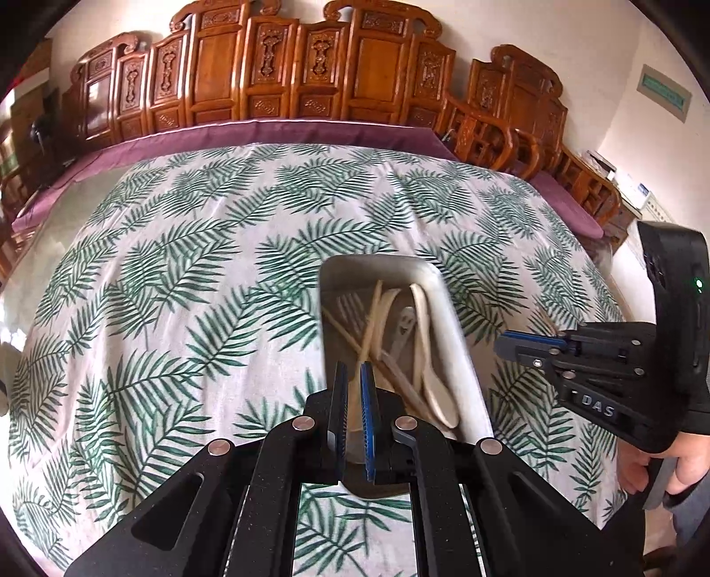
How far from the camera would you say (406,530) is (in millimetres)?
165

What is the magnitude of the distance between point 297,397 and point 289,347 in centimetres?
5.0

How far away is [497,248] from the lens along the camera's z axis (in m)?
0.400

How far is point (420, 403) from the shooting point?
225 mm

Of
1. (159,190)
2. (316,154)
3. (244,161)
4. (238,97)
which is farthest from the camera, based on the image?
(238,97)

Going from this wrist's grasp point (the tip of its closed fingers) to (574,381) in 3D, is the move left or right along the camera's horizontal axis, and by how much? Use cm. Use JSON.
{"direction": "right", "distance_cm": 11.7}

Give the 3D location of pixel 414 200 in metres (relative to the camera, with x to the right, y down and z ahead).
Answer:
(0.103, -0.175, 0.439)

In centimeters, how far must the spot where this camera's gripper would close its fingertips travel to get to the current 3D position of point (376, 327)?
12.5

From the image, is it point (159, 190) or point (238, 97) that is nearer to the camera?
point (159, 190)

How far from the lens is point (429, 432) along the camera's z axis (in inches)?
2.93

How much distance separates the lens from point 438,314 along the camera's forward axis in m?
0.262

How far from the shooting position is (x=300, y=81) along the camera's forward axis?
0.845m

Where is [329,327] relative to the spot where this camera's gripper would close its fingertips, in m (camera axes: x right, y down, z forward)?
(-0.024, -0.010, 0.135)

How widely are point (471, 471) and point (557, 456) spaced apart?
0.275 meters

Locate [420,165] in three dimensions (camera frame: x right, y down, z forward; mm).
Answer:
(143, -299, 535)

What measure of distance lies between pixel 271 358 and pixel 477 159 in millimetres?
948

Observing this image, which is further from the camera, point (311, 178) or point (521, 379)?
point (311, 178)

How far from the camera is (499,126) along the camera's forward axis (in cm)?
64.0

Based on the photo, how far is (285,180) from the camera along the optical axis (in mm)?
418

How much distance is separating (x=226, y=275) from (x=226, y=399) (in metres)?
0.143

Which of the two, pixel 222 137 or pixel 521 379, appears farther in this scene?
pixel 222 137

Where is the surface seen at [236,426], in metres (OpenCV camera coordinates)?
(-0.100, 0.105, 0.199)

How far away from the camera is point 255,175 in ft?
1.376

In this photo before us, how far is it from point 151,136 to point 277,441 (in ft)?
4.529

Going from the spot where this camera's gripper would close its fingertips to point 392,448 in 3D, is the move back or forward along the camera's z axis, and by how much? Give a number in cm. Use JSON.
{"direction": "back", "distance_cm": 5.7}

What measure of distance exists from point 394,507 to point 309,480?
0.549ft

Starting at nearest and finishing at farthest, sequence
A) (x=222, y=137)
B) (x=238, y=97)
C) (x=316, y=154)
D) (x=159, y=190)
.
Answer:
(x=159, y=190) < (x=316, y=154) < (x=222, y=137) < (x=238, y=97)
